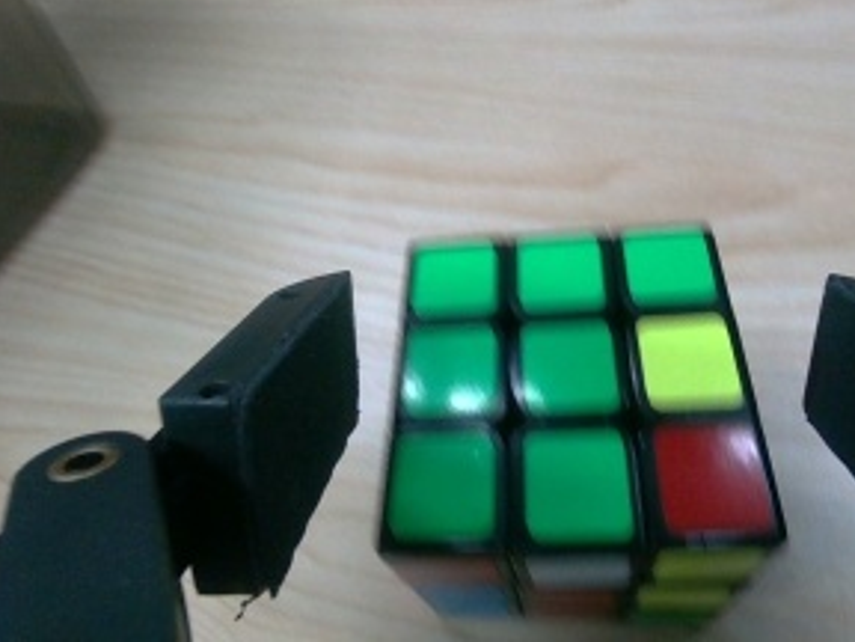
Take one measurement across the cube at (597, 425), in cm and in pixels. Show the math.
Actual span: about 5.4 cm
Edge pixels: (393, 425), (758, 425)
Span in pixels = 758 - 393 = 365 px
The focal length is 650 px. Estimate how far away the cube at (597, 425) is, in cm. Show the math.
Depth = focal length * actual span / span in pixels = 650 * 5.4 / 365 = 9.6 cm
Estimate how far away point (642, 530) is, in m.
0.09
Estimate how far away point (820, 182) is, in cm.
19.4
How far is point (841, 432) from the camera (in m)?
0.09
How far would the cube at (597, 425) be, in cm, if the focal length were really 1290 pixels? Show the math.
Depth = focal length * actual span / span in pixels = 1290 * 5.4 / 365 = 19.1 cm
